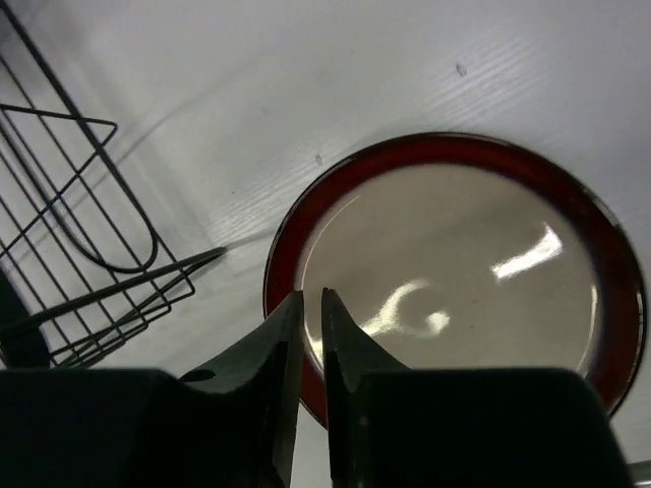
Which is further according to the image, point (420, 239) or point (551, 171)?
point (420, 239)

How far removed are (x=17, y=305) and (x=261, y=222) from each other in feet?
0.80

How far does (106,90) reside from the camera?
28.3cm

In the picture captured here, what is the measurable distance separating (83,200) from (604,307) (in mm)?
358

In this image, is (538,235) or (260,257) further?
(260,257)

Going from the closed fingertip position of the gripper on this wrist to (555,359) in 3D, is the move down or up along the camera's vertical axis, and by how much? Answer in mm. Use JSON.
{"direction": "down", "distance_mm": 47}

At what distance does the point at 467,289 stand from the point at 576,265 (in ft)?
0.20

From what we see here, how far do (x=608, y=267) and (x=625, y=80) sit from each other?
9.6 centimetres

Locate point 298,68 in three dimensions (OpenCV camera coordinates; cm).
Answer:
(-1.8, -10.8, 24.3)

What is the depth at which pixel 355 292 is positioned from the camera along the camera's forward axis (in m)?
0.26

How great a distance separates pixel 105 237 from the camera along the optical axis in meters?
0.31

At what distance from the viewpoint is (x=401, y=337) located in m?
0.26

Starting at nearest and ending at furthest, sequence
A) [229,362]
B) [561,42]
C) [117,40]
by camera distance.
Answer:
[229,362] → [561,42] → [117,40]

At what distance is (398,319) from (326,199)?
89 millimetres

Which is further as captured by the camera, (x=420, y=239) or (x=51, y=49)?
(x=51, y=49)

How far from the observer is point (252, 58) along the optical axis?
0.25 metres

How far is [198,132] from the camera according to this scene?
0.27m

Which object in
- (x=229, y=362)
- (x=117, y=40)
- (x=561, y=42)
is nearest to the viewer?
(x=229, y=362)

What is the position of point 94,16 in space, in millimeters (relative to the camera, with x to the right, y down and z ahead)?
(-162, -159, 275)

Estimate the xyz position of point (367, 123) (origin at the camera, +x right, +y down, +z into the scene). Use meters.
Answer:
(0.024, -0.073, 0.239)

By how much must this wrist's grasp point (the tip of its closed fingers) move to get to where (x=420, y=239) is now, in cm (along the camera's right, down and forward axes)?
(6.1, -2.4, 9.4)

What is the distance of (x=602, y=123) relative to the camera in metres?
0.21

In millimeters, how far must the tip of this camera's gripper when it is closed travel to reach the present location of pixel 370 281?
113

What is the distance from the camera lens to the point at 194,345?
30.9 centimetres

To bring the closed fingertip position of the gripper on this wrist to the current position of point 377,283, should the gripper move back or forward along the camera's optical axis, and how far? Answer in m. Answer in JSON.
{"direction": "forward", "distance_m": 0.107}

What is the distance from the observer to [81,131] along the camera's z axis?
295 mm

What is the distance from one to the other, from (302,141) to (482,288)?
14.1 centimetres
